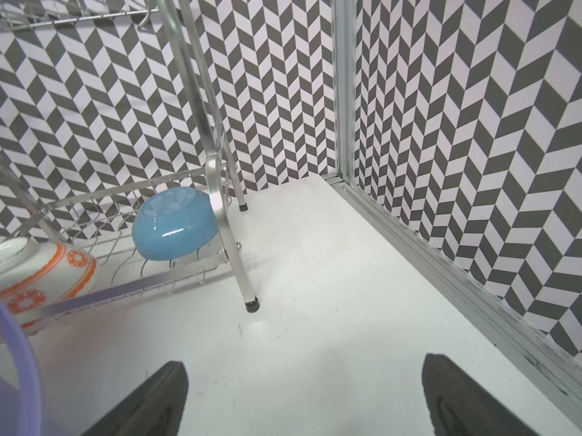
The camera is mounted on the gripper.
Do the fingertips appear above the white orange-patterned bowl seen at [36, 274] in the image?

no

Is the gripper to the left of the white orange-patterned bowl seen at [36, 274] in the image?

no

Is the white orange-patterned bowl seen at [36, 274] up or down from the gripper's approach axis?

down

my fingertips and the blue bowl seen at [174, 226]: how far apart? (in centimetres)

24.2

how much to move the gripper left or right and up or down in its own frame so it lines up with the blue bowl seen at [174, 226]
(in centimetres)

left 13.9, down 3.8

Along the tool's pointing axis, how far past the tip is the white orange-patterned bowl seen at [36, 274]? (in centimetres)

12.8

